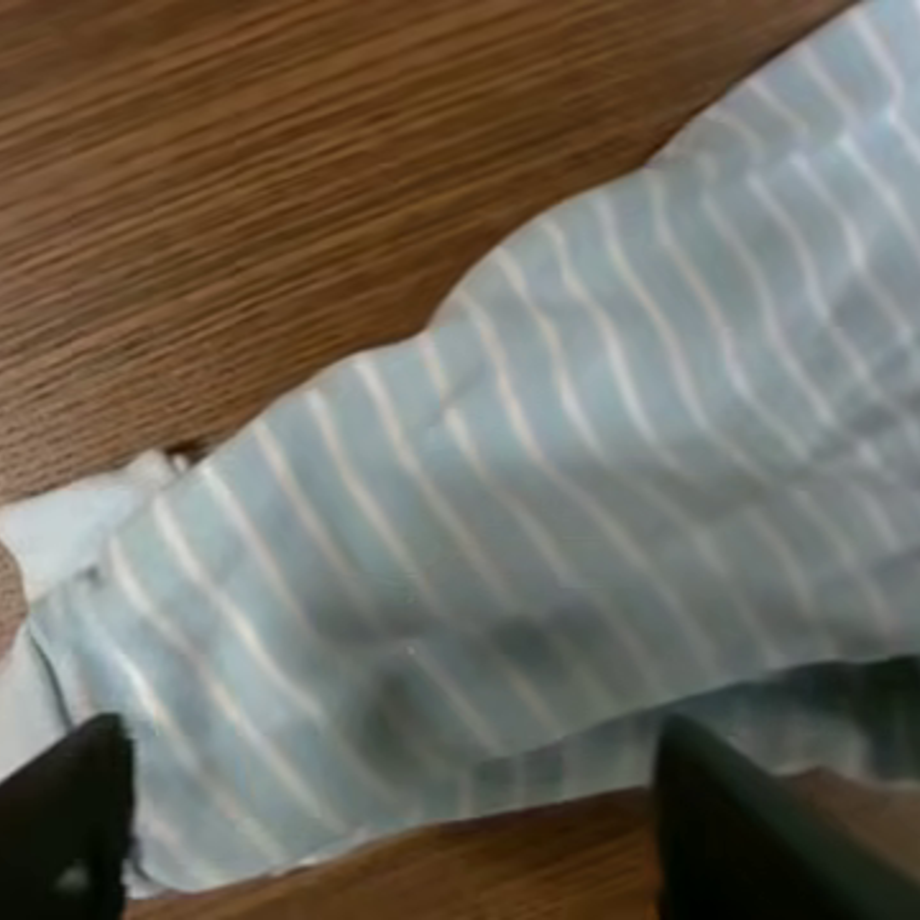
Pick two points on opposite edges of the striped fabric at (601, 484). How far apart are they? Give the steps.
True size ~ 10.7 cm
Opposite edges: (465, 279), (791, 770)
Size in pixels = sqrt((791 - 465)**2 + (770 - 279)**2) = 589 px
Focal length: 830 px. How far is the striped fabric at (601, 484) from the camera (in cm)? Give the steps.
Depth = focal length * true size / size in pixels = 830 * 10.7 / 589 = 15.1 cm
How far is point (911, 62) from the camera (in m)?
0.15
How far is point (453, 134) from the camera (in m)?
0.15
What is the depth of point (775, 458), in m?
0.15
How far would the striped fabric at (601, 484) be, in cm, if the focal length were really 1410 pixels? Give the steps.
Depth = focal length * true size / size in pixels = 1410 * 10.7 / 589 = 25.6 cm
